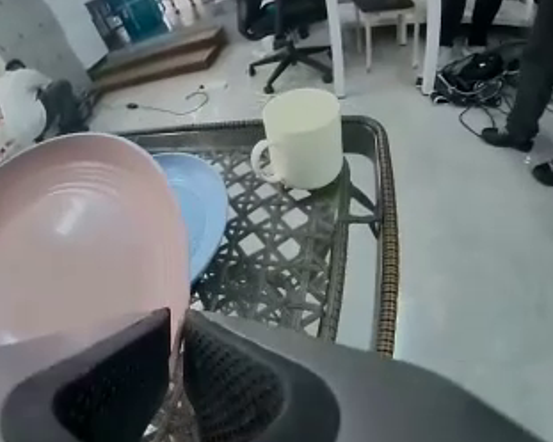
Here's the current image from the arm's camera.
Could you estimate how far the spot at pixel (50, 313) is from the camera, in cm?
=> 12.0
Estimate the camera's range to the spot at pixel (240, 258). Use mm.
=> 302
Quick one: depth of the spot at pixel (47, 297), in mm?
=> 123
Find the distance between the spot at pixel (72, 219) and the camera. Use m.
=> 0.136
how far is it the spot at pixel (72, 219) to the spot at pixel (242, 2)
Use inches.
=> 67.8
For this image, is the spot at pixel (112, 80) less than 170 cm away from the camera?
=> no
